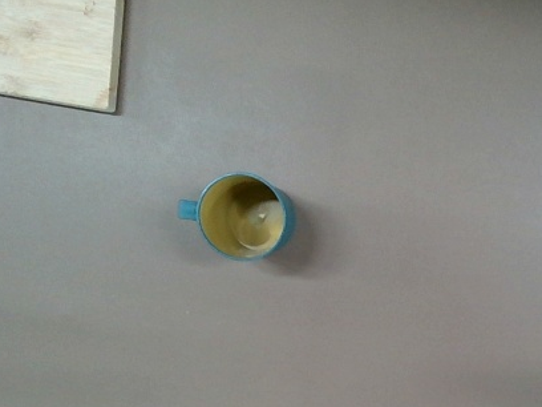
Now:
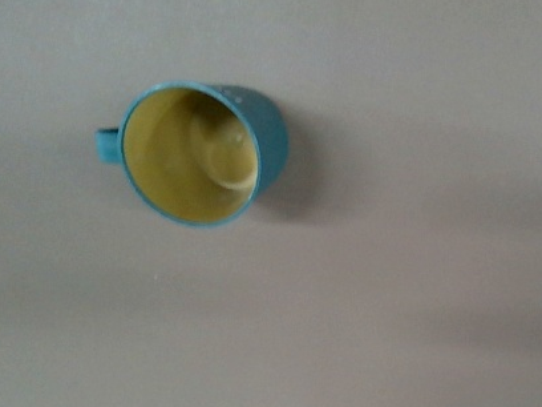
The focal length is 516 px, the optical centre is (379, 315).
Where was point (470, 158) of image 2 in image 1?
[415, 237]
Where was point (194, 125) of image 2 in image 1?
[233, 206]
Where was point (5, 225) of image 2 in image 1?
[81, 268]
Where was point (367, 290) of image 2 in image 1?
[342, 327]
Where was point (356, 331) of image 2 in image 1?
[333, 358]
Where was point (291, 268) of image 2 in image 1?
[289, 308]
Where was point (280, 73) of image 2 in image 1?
[295, 178]
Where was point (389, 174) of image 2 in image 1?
[362, 245]
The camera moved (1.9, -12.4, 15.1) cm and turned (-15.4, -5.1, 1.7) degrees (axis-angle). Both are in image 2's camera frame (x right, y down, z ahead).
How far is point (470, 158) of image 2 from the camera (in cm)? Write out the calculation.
Same point in image 1: (415, 237)
Lens distortion: small
With the camera's turn undone = (415, 237) rotated by (15.4, 5.1, -1.7) degrees = (462, 82)
Disparity in y = 82 - 158 = -76 px
Pixels from centre = 82 - 315 = -233 px
Depth = (focal length · move down - pixels from centre · move ahead) / disparity = (516 · (-12.4) - (-233) · 15.1) / (-76) = (-6398.4 - (-3518.3)) / (-76) = -2880.1 / (-76) = 37.9 cm
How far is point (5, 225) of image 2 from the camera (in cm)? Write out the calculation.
Same point in image 1: (81, 268)
Lens distortion: small
With the camera's turn undone = (81, 268) rotated by (15.4, 5.1, -1.7) degrees = (121, 135)
Disparity in x = 121 - 5 = 116 px
Pixels from centre = 121 - 379 = -258 px
Depth = (focal length · move right - pixels from centre · move ahead) / disparity = (516 · 1.9 - (-258) · 15.1) / 116 = (980.4 - (-3895.8)) / 116 = 4876.2 / 116 = 42.0 cm
